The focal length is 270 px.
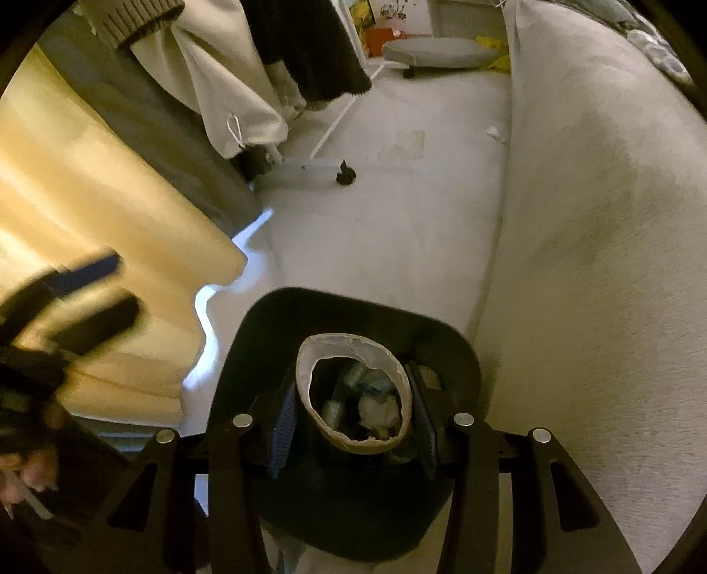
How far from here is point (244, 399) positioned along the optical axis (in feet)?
0.75

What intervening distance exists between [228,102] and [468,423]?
1.430 feet

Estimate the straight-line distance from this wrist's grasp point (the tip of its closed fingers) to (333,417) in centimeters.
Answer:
35.5

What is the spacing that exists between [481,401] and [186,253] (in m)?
0.55

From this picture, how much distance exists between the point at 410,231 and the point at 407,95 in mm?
600

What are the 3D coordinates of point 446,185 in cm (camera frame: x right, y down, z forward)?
(21.7, -26.0, 56.9)

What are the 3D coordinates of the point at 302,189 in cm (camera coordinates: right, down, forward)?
(-13.5, -28.7, 67.7)

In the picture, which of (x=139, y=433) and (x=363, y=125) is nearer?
(x=139, y=433)

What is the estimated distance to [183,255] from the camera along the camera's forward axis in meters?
0.47

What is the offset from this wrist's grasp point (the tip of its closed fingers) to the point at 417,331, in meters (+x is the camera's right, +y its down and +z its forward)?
(0.048, -0.010, 0.071)

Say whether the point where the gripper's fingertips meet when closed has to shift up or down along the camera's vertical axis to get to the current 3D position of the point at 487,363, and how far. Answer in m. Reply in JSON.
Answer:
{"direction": "down", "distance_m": 0.022}

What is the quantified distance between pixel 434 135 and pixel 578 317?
720 mm

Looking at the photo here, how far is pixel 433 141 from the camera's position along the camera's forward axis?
0.63 meters

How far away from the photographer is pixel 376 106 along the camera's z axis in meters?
0.75

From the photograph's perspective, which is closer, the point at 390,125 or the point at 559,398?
the point at 559,398

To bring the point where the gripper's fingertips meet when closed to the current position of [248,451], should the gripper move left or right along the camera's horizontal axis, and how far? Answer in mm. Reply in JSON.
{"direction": "left", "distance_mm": 31}

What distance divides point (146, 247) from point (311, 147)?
530 millimetres

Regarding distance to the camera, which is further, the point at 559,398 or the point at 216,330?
the point at 216,330

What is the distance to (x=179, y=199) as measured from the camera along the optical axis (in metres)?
0.42

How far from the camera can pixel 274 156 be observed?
2.063ft

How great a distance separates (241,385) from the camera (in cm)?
23.3

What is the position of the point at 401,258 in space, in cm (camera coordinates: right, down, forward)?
(9.7, -7.8, 53.6)

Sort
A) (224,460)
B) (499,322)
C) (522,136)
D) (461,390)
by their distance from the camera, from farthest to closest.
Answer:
1. (522,136)
2. (499,322)
3. (461,390)
4. (224,460)

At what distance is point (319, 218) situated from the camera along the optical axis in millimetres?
626

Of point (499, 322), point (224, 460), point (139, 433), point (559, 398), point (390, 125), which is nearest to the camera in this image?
point (224, 460)

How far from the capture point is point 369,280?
539 millimetres

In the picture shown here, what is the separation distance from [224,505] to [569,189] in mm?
242
